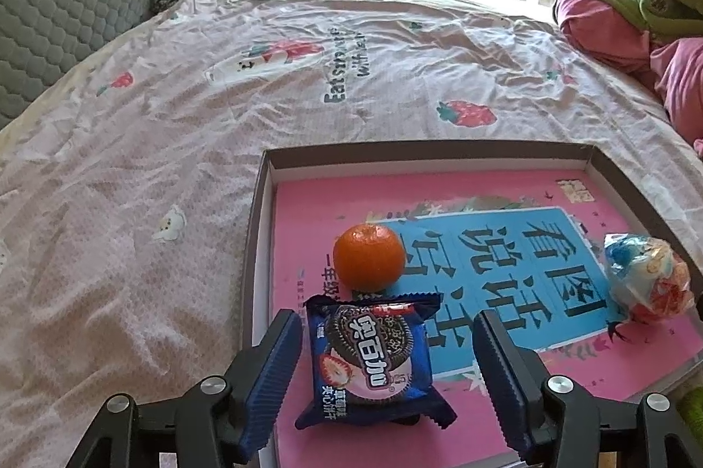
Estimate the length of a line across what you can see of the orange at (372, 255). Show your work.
Physical span: about 3.8 cm
Endpoints: (336, 270), (402, 244)
Span in the image = sqrt((402 - 336)^2 + (270 - 244)^2) = 71 px
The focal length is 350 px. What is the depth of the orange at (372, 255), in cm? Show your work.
Distance = focal length * physical span / span in the image = 350 * 3.8 / 71 = 18.7 cm
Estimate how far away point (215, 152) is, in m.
0.262
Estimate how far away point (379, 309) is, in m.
0.160
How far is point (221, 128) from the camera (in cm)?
29.1
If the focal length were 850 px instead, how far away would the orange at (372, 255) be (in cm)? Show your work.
Distance = focal length * physical span / span in the image = 850 * 3.8 / 71 = 45.5 cm
